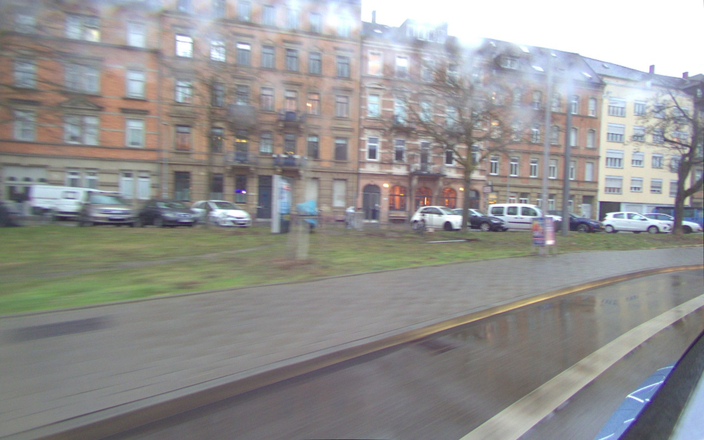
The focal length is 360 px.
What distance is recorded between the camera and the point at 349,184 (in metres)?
32.1

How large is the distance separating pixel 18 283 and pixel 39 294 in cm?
108

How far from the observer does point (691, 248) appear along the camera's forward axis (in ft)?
53.0

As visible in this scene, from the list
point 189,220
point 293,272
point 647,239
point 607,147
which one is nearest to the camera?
point 293,272

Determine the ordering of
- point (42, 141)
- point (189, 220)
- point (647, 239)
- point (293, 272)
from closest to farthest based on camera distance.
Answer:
1. point (293, 272)
2. point (189, 220)
3. point (647, 239)
4. point (42, 141)

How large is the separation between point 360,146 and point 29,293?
28377mm

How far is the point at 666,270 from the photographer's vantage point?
10.2 meters

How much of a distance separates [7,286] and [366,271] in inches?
240

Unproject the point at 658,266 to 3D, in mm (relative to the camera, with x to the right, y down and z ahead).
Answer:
(8831, 1369, 10320)

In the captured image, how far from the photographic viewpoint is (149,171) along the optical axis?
2823cm

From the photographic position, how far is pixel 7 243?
1027 centimetres

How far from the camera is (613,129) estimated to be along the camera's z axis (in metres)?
39.2

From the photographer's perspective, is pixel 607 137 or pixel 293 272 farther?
pixel 607 137

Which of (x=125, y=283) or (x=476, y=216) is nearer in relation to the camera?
(x=125, y=283)

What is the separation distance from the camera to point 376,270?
26.3ft

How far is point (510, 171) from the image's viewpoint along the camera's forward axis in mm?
35900

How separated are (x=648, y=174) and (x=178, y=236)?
1901 inches

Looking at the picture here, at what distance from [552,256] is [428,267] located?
5209mm

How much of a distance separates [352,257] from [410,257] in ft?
5.66

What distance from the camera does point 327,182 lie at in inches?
1243

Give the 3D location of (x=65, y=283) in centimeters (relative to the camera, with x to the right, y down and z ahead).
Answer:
(-460, 107, 594)

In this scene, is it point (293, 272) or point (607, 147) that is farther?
point (607, 147)

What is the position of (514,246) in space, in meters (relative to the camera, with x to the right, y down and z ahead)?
(6.39, 1.15, 13.89)
